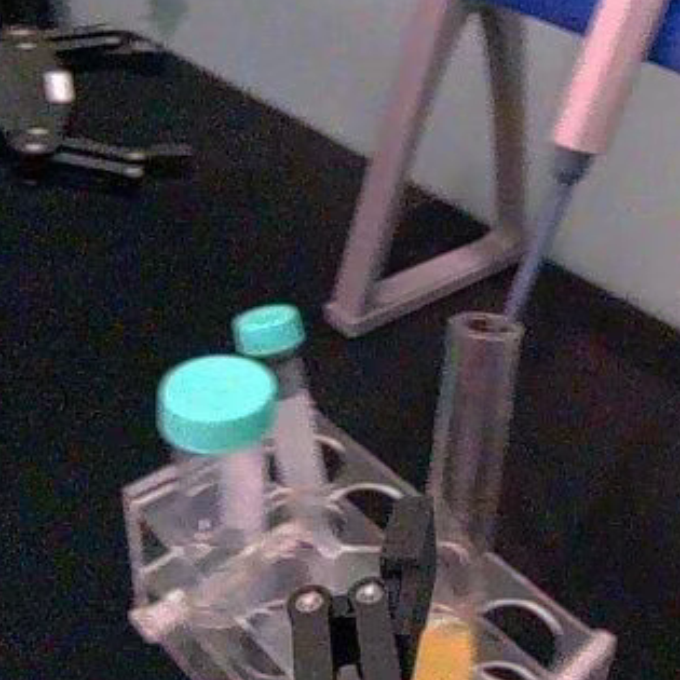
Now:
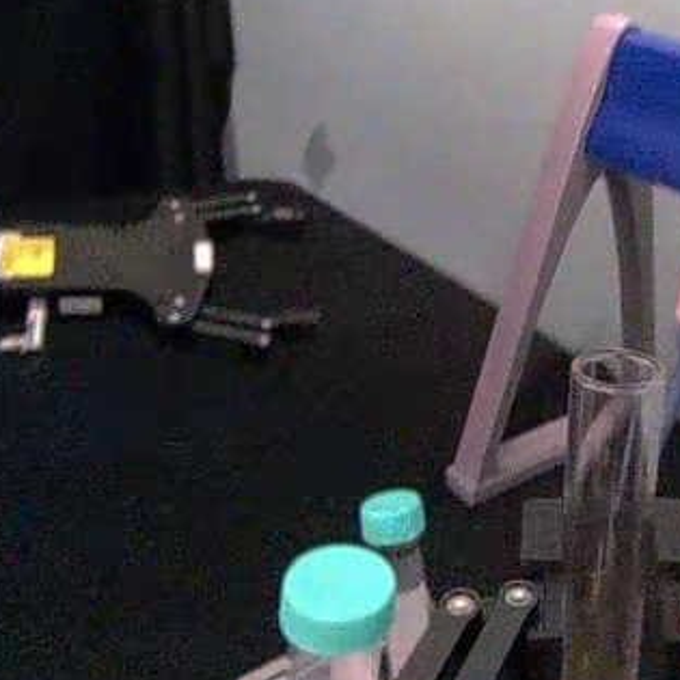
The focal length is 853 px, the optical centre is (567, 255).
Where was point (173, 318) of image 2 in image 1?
[34, 148]
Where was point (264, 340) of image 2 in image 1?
[134, 171]
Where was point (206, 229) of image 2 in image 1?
[60, 59]
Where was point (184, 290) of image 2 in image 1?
[42, 121]
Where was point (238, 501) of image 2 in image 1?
[112, 342]
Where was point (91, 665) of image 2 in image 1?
out of view
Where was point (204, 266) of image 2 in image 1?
[61, 97]
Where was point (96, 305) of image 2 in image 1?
out of view
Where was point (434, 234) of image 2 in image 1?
[297, 82]
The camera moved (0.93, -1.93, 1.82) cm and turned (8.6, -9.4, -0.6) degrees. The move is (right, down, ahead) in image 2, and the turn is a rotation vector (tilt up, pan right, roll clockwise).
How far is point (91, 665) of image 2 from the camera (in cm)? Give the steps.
Match in image 1: out of view, so can't triangulate
Depth by eye: about 37.3 cm
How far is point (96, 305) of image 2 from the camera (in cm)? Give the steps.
Match in image 1: out of view, so can't triangulate
Depth by eye: about 41.4 cm
